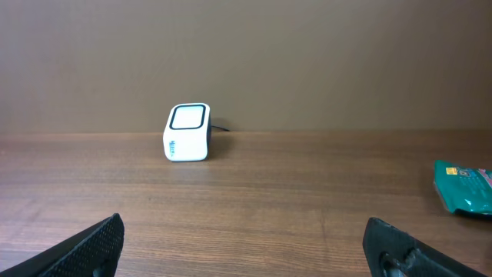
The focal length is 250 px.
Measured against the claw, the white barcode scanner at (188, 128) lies left.
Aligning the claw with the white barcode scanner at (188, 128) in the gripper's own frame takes 12 cm left and 12 cm down.
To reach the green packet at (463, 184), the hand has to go right.
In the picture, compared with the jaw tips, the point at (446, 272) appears lower.
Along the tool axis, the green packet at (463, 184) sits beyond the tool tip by 23 cm.
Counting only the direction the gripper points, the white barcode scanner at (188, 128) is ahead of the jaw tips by 40 cm.
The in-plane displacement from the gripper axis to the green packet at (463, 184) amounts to 32 cm right and 14 cm down.
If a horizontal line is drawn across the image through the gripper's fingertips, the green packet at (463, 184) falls above it.
